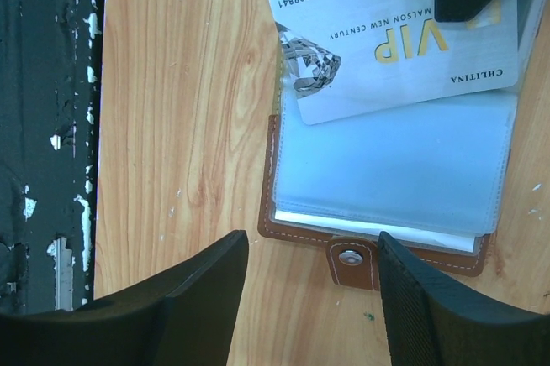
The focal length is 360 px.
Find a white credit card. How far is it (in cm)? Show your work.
Pixel: (374, 59)
Edges: (284, 58), (517, 58)
Size in the image = 517 - 284 = 233 px
Real size: about 9.0 cm
Distance = focal length * real size / size in the image = 360 * 9.0 / 233 = 13.9 cm
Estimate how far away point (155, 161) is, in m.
0.182
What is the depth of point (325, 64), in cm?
14.6
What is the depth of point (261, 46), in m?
0.161
